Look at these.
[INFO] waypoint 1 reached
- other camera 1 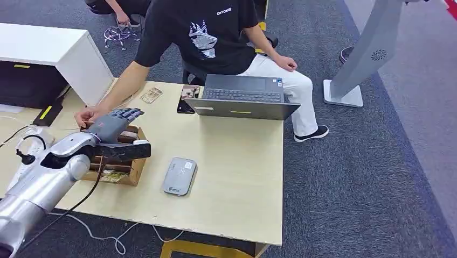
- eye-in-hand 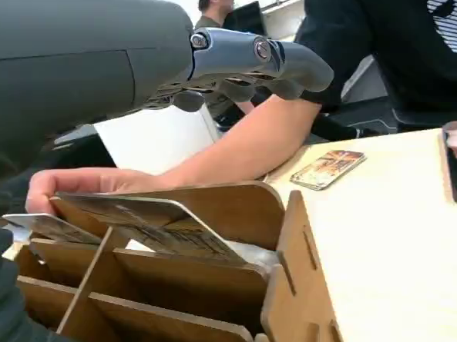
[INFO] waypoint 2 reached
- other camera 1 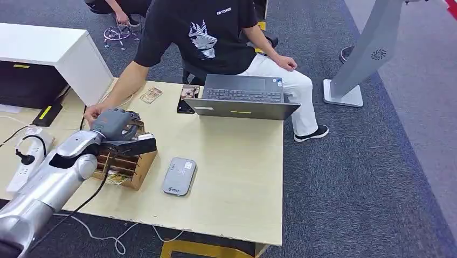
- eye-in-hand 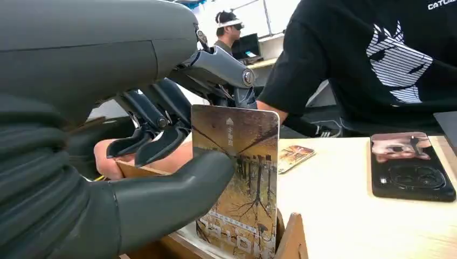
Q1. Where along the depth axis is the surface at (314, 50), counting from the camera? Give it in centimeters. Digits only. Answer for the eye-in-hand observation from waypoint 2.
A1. 49.1

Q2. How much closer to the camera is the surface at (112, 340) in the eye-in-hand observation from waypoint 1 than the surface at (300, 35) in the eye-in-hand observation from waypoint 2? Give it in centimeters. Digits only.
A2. 31.8

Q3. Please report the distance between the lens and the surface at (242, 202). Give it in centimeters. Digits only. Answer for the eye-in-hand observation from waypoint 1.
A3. 15.1

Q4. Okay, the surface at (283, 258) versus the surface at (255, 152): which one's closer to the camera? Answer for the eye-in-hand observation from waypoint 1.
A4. surface at (283, 258)

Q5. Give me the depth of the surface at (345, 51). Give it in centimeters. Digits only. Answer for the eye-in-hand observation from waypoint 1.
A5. 49.7

